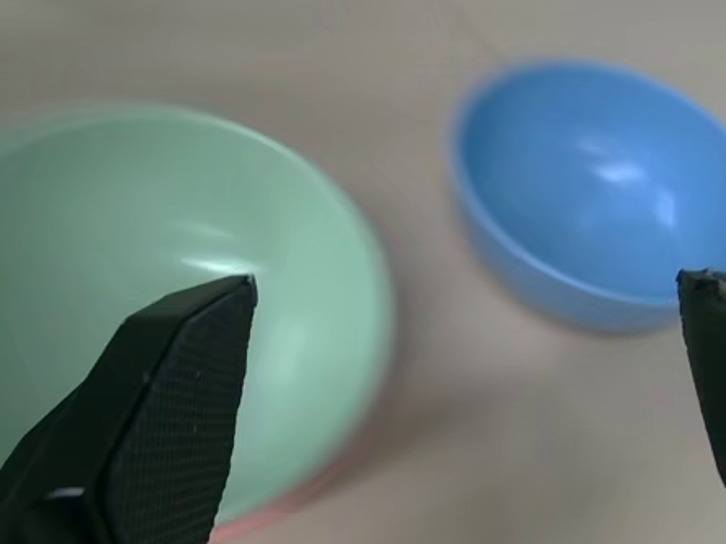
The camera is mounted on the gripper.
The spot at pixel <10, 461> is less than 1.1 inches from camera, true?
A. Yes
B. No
B.
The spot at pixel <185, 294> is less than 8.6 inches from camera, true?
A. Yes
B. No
A.
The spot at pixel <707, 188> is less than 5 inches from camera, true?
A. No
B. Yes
A.
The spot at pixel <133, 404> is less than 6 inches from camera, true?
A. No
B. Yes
B.
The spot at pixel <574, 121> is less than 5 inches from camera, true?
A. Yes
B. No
B.
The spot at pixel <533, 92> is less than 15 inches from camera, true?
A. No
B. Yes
B.
